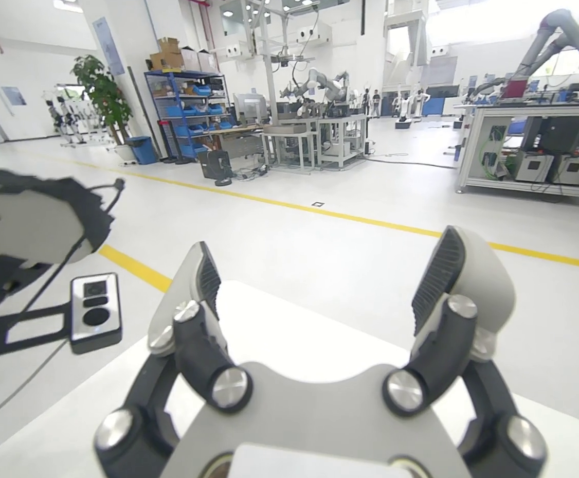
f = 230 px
How much distance separates the camera from point (99, 112) (meters)?
4.75 m.
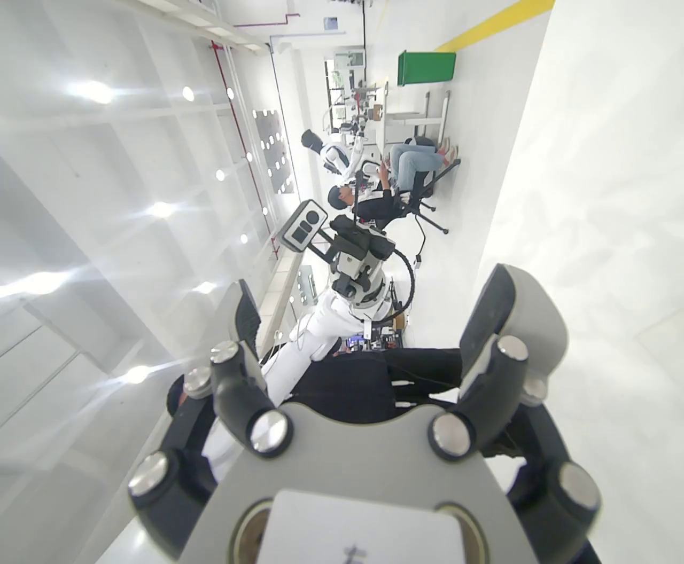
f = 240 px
How much distance separates the camera from point (168, 92) (meters)?
4.11 m.
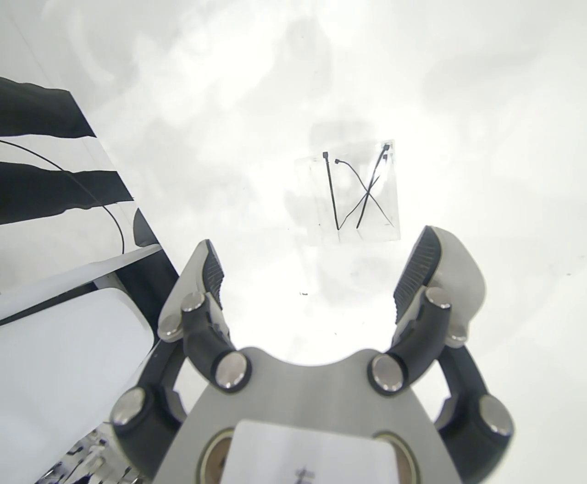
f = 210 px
How much distance separates the camera from point (464, 52) (meters)?
0.17 m.
